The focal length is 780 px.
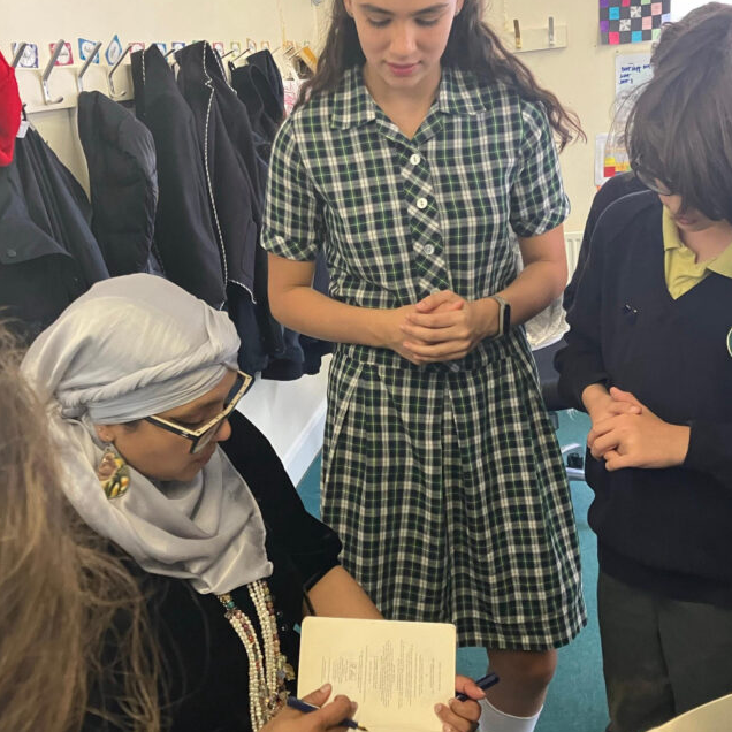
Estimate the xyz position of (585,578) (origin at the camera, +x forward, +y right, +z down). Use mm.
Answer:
(2374, 650, 629)

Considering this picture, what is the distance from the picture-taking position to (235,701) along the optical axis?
1.05 meters

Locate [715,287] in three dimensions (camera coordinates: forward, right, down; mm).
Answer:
(1061, 465, -106)

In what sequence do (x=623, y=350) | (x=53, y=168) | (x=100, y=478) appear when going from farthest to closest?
1. (x=53, y=168)
2. (x=623, y=350)
3. (x=100, y=478)

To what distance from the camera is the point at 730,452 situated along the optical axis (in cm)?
102

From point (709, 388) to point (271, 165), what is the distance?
0.78 metres

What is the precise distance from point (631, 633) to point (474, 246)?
66 cm

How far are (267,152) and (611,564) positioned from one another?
1631 mm

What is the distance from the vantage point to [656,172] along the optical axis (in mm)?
1054

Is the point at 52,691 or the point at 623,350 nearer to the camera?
the point at 52,691

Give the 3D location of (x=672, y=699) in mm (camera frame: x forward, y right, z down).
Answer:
(1280, 486, 528)

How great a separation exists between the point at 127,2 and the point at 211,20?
1.61 feet

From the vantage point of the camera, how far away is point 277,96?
2.50m

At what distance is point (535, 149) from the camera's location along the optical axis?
4.32 ft

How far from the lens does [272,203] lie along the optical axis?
136 centimetres

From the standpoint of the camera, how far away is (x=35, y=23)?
1.63 metres

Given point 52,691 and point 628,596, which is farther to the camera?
point 628,596

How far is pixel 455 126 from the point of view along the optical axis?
4.20 ft

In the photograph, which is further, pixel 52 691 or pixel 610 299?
pixel 610 299

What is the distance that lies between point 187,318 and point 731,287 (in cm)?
72

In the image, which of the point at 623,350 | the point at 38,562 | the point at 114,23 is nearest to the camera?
the point at 38,562

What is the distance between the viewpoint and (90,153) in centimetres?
171

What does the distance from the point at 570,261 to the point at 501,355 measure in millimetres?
2392
